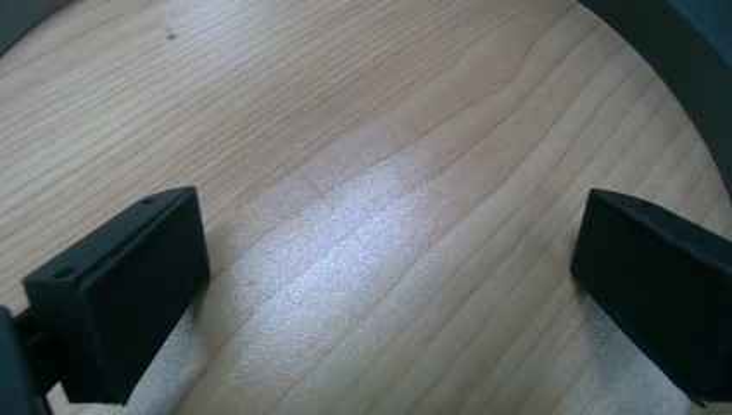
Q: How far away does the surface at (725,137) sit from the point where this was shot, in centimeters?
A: 10.8 centimeters
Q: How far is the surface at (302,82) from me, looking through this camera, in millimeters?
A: 119 millimeters
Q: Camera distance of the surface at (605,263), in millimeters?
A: 78 millimeters
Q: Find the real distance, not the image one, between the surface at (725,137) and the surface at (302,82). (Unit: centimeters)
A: 12.7 centimeters
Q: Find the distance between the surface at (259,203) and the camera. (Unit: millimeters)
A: 103 millimeters
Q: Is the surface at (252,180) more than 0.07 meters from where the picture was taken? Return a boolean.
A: True
